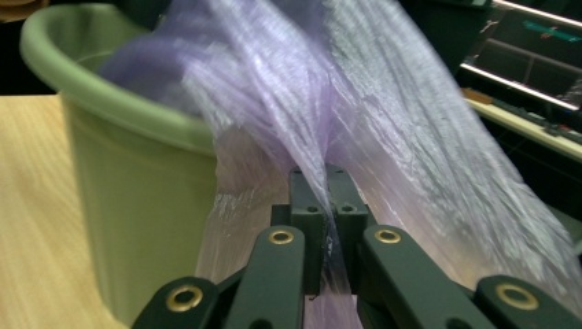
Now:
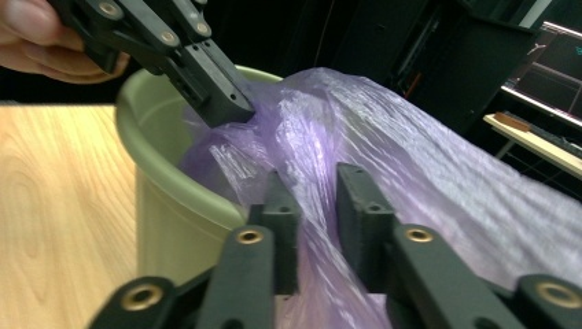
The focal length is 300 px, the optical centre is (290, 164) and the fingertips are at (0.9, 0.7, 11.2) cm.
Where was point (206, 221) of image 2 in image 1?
[144, 139]
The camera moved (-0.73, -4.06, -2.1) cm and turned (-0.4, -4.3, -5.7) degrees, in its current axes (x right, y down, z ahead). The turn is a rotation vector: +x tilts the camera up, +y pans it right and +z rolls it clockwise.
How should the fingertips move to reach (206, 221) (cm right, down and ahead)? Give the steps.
Match in image 1: (144, 139)
Lens distortion: small
With the camera's turn undone = (144, 139) rotated by (0.4, 4.3, 5.7) degrees = (174, 125)
Shift in y = 125 − 221 = -96 px
Pixels from centre = 125 − 164 = -39 px
Depth = (focal length × move down − pixels from centre × move ahead) ÷ shift = (300 × (-4.06) − (-39) × (-2.1)) ÷ (-96) = (-1218 − 81.9) ÷ (-96) = -1299.9 ÷ (-96) = 13.5 cm
Right of the camera = (x − centre x) × depth ÷ focal length = (206 − 290) × 13.5 ÷ 300 = -3.8 cm
Down from the camera = (y − centre y) × depth ÷ focal length = (221 − 164) × 13.5 ÷ 300 = 2.6 cm
Offset = (right, down, depth) − fingertips = (-3.8, 2.6, 13.5) − (0.9, 0.7, 11.2) = (-4.7, 1.9, 2.3) cm
Would closing now pinch that exact spot? no
